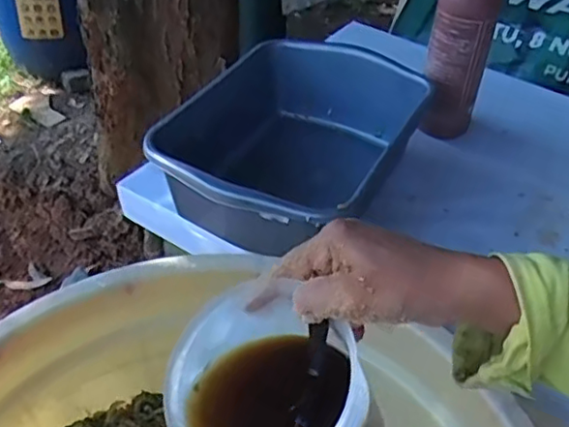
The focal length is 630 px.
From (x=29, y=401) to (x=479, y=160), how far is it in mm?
607

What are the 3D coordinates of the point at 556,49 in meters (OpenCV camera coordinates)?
(0.495, -0.297, 1.135)

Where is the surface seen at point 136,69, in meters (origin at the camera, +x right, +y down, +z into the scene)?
(-0.349, -0.342, 1.490)

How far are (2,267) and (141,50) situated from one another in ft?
2.62

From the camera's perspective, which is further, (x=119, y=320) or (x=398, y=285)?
(x=119, y=320)

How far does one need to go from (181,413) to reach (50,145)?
1641mm

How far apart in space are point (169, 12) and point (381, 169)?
2.765 feet

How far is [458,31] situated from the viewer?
0.77 m

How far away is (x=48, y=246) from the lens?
5.968 ft

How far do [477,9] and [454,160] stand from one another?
19.4 centimetres

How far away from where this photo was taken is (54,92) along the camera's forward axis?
2253 millimetres

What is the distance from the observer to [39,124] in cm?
207.4

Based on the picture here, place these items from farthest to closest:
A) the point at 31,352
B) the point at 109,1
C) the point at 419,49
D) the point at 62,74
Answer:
1. the point at 62,74
2. the point at 109,1
3. the point at 419,49
4. the point at 31,352

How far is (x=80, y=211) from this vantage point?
1745mm

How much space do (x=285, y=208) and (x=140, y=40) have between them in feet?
3.25

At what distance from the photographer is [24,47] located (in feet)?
7.31

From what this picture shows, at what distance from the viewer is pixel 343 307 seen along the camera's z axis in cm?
34.0

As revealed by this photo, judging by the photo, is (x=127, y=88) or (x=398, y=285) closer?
(x=398, y=285)

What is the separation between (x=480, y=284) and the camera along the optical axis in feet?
1.09

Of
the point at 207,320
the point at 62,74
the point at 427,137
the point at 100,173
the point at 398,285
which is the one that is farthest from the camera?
the point at 62,74

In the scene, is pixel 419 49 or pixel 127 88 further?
pixel 127 88

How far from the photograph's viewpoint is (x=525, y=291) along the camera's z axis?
12.86 inches

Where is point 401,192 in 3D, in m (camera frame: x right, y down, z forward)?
(0.145, -0.027, 0.780)
